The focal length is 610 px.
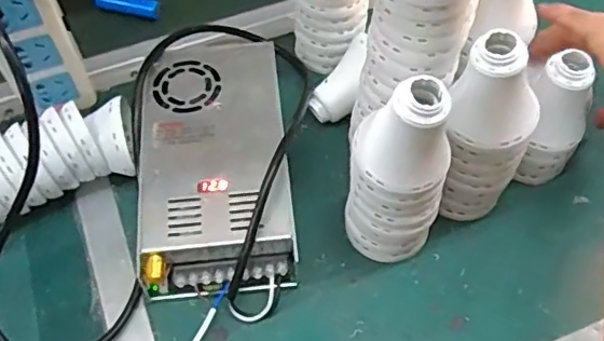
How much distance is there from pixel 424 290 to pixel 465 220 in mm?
72

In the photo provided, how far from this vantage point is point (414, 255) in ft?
1.60

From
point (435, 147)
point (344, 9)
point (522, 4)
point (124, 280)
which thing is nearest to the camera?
point (435, 147)

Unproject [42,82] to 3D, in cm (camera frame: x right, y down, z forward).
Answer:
(-21.0, -7.1, 49.6)

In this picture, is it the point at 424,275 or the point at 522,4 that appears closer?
the point at 522,4

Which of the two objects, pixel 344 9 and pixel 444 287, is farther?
pixel 344 9

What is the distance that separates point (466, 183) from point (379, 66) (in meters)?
0.12

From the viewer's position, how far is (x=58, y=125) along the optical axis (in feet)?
1.59

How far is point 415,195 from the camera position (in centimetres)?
41.1

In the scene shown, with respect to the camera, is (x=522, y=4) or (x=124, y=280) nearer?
(x=522, y=4)

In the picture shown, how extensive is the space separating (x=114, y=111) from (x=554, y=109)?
34.5 centimetres

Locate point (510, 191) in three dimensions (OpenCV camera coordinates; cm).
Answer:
(17.9, 1.8, 52.5)

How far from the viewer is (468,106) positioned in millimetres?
412

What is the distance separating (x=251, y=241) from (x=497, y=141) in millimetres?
186

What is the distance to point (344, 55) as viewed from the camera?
55.6 cm

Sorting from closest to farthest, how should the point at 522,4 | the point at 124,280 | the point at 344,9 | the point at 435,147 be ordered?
the point at 435,147 < the point at 522,4 < the point at 124,280 < the point at 344,9

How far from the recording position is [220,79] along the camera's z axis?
20.85 inches

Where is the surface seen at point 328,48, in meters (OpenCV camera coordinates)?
(0.024, -0.113, 0.569)

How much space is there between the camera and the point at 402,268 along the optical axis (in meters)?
0.48

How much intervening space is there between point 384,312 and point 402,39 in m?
0.20

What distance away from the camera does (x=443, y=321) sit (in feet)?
1.52

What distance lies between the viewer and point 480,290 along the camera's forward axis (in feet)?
1.56

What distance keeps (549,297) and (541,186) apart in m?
0.10
